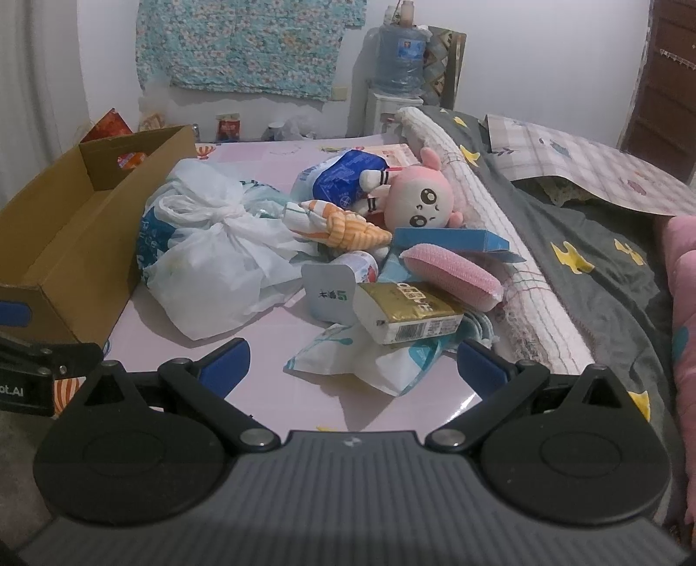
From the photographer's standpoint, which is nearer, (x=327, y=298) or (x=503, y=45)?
(x=327, y=298)

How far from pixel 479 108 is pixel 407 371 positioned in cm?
211.2

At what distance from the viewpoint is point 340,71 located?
1.554m

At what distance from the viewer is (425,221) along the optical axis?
403 mm

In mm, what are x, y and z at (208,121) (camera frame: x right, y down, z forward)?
(-838, -905, 1589)

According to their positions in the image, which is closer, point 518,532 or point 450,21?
point 518,532

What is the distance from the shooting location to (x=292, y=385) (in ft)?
0.909

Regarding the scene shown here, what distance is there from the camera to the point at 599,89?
176.3 centimetres

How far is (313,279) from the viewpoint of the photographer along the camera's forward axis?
32.5 centimetres

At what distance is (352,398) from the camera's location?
0.272 metres

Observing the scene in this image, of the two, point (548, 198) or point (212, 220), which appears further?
point (548, 198)

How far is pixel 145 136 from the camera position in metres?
0.466

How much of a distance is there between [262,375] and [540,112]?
8.202ft

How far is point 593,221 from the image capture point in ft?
1.616

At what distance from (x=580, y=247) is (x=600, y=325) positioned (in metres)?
0.184

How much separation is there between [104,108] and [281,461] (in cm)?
214.4

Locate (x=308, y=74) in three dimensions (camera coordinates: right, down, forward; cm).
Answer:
(-25.3, -113.1, 154.0)
